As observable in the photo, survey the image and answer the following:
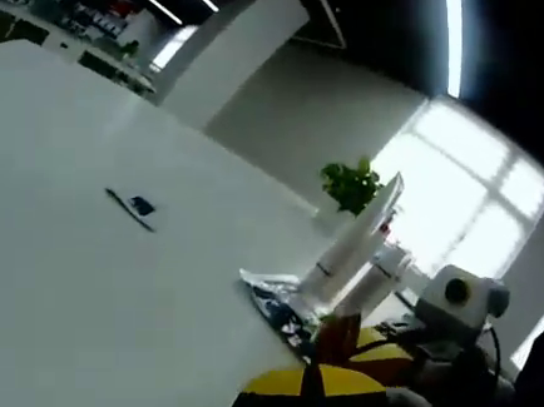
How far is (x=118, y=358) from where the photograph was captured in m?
0.09

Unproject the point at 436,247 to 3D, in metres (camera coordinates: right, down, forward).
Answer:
(1.541, 0.374, 2.129)

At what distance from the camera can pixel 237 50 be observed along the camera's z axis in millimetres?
2672

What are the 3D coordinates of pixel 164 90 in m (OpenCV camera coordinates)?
(-1.188, -1.254, 2.561)

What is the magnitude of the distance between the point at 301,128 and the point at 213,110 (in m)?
1.09

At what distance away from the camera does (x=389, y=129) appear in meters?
2.65

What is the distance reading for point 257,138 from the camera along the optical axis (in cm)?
348.6

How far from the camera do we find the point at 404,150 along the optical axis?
2.54 metres

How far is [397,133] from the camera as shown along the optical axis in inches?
102.07

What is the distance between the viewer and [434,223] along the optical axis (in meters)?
2.20

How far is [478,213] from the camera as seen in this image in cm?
199.1

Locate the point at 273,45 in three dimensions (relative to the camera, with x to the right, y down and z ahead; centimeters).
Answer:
(-4.3, -195.2, 286.1)

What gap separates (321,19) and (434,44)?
151.7 cm

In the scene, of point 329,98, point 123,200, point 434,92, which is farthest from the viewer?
point 329,98

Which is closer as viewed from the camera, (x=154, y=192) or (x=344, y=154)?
(x=154, y=192)

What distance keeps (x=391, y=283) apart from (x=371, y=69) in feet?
11.29

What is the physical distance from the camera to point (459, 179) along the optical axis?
2167mm

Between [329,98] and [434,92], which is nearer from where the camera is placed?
[434,92]

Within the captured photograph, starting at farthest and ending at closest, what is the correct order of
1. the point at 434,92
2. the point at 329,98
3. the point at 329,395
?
the point at 329,98
the point at 434,92
the point at 329,395

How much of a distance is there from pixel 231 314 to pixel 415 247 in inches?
98.46

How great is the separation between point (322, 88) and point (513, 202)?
103.75 inches

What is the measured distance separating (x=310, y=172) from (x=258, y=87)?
5.802 ft
